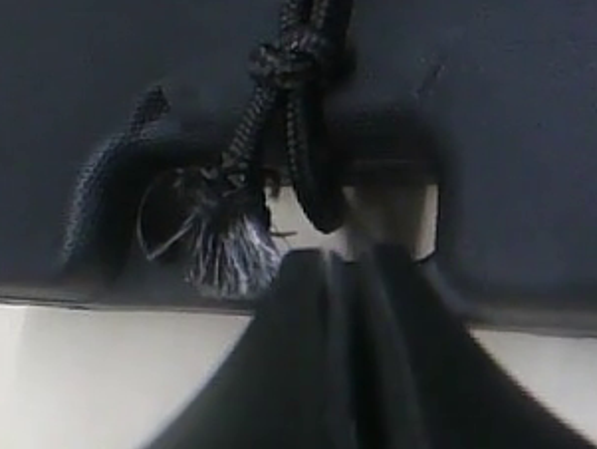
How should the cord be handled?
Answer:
Grip it gently by an intact braided part and avoid pulling on the frayed strands.
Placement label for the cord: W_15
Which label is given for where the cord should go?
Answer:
W_15
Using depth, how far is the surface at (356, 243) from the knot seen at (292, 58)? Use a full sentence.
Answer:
From the surface at (356, 243) to the knot seen at (292, 58) it is 7.6 centimetres.
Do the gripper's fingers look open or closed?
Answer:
They look closed or nearly closed, with the tips close together.
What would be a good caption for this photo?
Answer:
A dark cord with a frayed end hangs over a cutout in a dark panel, with gripper fingers just below.
